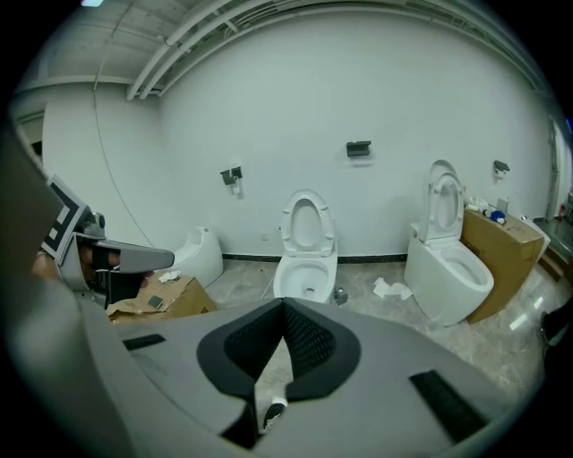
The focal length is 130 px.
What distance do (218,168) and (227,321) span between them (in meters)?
1.51

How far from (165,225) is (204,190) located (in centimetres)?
75.0

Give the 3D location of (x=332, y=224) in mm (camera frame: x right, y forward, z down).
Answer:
(295, 831, -18)

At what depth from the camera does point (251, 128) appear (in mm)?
1007

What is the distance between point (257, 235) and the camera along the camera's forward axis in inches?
57.86

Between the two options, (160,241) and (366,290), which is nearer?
(366,290)

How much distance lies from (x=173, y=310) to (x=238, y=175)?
3.867 ft

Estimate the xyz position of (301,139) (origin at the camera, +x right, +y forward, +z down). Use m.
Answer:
(0.121, 0.960, -0.707)

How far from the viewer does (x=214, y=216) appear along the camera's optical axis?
5.029ft

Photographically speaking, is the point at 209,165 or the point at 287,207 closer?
the point at 287,207

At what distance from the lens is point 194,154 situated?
1243 millimetres

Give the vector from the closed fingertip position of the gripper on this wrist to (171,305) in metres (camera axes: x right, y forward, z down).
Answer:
(-0.636, 0.453, 0.384)

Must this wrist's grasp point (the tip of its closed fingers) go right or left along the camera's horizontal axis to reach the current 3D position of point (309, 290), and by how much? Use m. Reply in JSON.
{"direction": "right", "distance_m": 0.178}

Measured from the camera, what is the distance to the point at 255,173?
3.866 ft

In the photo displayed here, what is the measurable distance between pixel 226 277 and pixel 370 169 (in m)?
1.76

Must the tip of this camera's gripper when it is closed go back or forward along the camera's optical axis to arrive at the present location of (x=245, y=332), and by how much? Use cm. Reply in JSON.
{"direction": "back", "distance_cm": 4.9}

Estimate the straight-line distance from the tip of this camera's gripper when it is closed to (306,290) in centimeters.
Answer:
94.0

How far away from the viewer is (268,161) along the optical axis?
43.52 inches

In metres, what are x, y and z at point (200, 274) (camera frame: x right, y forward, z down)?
(-0.885, 1.217, 0.479)

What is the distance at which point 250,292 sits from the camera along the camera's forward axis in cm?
117.5

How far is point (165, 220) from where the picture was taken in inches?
55.88

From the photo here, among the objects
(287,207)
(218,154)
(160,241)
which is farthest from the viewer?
(160,241)

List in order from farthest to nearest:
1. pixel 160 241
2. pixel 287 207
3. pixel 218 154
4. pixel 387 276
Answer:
pixel 160 241
pixel 218 154
pixel 387 276
pixel 287 207

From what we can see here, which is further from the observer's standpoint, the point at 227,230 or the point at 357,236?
the point at 227,230

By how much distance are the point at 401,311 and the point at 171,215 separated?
8.593 ft

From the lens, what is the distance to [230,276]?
56.11 inches

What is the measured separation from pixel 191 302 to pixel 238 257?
100.9cm
